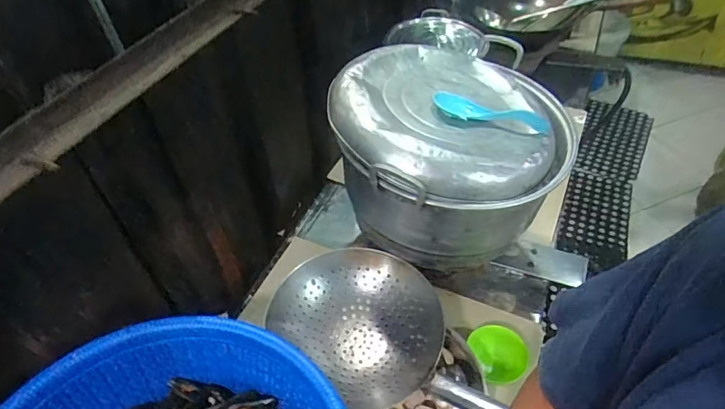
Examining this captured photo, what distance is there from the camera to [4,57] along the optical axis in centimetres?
94.1

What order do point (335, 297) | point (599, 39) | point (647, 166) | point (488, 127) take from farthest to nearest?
point (647, 166) → point (599, 39) → point (335, 297) → point (488, 127)

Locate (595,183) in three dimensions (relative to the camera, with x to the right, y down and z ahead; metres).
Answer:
(1.097, -0.096, 2.185)

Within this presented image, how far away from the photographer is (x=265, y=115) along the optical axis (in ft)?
3.415

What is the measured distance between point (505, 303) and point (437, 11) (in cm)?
90.3

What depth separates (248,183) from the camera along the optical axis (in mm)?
1142

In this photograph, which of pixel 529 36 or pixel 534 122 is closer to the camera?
pixel 534 122

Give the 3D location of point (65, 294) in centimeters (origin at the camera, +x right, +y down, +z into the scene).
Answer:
(-42.0, 12.8, 65.8)

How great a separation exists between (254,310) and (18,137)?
622 millimetres

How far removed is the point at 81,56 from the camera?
1.135 meters

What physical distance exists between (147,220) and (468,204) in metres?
0.527

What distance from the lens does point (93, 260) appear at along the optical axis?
2.249ft

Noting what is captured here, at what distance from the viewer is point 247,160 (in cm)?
111.1

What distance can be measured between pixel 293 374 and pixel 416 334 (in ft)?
0.828

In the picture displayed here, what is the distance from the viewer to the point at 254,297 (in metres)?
1.041

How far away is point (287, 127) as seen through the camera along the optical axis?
43.18 inches

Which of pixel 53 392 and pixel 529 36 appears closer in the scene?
pixel 53 392

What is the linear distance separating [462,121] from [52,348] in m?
0.691

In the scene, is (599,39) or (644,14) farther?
(644,14)

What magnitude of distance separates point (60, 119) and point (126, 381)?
0.398 m

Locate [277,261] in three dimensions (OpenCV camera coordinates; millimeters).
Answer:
(-205, 139, 1127)

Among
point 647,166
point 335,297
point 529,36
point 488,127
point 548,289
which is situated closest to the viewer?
point 488,127

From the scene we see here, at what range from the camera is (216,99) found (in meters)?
0.936
